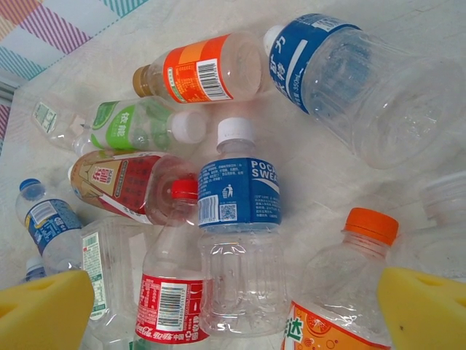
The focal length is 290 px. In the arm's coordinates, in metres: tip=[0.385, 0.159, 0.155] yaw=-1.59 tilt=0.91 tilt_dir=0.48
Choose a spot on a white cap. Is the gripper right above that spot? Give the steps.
White cap: at (237, 127)
Going straight down, the gripper lands at: (319, 274)
Offset right in the picture: about -0.053 m
Offset up in the picture: about 0.111 m
Picture right, in the arm's axes = (cos(yaw), sin(yaw)) = (cos(-1.59), sin(-1.59)) = (-0.019, -1.000)
Picture up, in the arm's axes = (-sin(yaw), cos(yaw)) = (1.000, -0.019)
Move = offset right * picture right + offset up * picture up = -0.053 * (-0.019, -1.000) + 0.111 * (1.000, -0.019) = (0.112, 0.051) m
Goal = tip + move = (0.385, 0.159) + (0.112, 0.051) = (0.497, 0.210) m
Distance to move = sqrt(0.112^2 + 0.051^2) = 0.123 m
Lined up (within 0.02 m)? 0.123 >= 0.02, so no
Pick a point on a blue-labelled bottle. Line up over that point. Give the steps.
Blue-labelled bottle: at (54, 226)
Going straight down, the gripper lands at: (319, 274)
Offset right in the picture: about -0.310 m
Offset up in the picture: about 0.054 m
Picture right, in the arm's axes = (cos(yaw), sin(yaw)) = (cos(-1.59), sin(-1.59)) = (-0.019, -1.000)
Picture up, in the arm's axes = (-sin(yaw), cos(yaw)) = (1.000, -0.019)
Move = offset right * picture right + offset up * picture up = -0.310 * (-0.019, -1.000) + 0.054 * (1.000, -0.019) = (0.060, 0.309) m
Goal = tip + move = (0.385, 0.159) + (0.060, 0.309) = (0.445, 0.468) m
Distance to move = sqrt(0.060^2 + 0.309^2) = 0.315 m
Lined up to begin with (within 0.02 m)? 0.315 >= 0.02, so no
